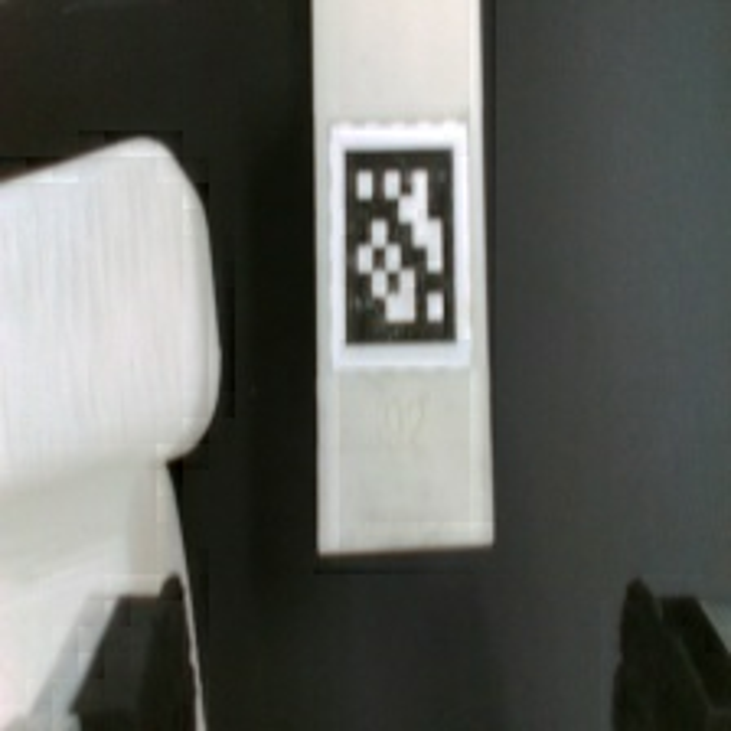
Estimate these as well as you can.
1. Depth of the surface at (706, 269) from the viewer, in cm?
12.3 centimeters.
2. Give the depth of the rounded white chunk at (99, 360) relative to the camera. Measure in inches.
3.9 inches.
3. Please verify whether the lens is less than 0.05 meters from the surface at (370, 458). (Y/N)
N.
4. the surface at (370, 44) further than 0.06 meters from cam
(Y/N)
Y.
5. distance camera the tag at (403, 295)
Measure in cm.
9.2 centimeters.
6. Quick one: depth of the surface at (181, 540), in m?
0.114 meters.
